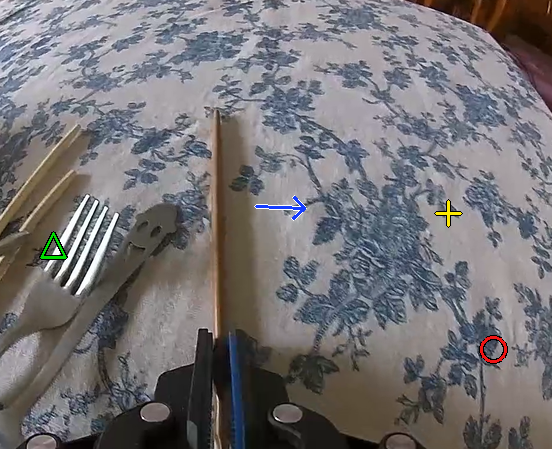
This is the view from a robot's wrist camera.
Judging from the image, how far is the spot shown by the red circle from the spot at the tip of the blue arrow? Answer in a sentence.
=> A string stretched from the spot shown by the red circle to the spot at the tip of the blue arrow would measure 11.0cm.
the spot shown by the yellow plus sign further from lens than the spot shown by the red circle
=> yes
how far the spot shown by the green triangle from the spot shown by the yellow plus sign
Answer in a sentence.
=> The direct distance between the spot shown by the green triangle and the spot shown by the yellow plus sign works out to 19.7cm.
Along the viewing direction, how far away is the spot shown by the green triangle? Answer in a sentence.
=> The spot shown by the green triangle sits 14.1cm from the camera.
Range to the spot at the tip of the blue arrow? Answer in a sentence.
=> Relative to the camera, the spot at the tip of the blue arrow sits at a depth of 16.9cm.
